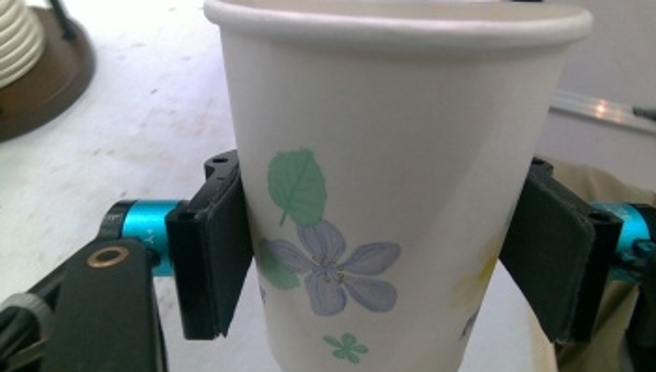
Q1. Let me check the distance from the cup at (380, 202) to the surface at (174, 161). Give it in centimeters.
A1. Just about 15.8cm.

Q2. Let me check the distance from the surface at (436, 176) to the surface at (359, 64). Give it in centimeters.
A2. Just about 2.1cm.

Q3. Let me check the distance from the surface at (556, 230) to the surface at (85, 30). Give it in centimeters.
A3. Just about 26.7cm.

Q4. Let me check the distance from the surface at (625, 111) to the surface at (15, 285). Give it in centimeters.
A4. Just about 131.6cm.

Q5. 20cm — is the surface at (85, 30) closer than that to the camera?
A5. no

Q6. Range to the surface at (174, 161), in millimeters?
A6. Estimated at 199mm.

